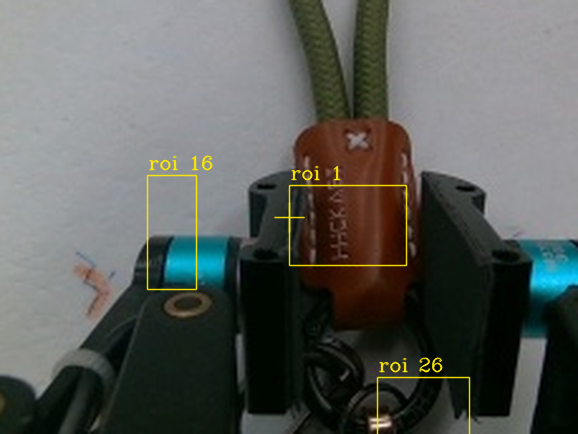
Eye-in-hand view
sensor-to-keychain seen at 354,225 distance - 8.8 cm
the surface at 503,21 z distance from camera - 12.6 cm
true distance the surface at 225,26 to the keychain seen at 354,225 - 6.5 cm
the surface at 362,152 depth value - 9.1 cm
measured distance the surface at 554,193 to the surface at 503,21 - 4.3 cm
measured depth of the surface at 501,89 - 12.2 cm
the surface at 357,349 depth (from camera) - 10.5 cm
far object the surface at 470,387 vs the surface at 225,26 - the surface at 225,26
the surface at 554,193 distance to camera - 11.5 cm
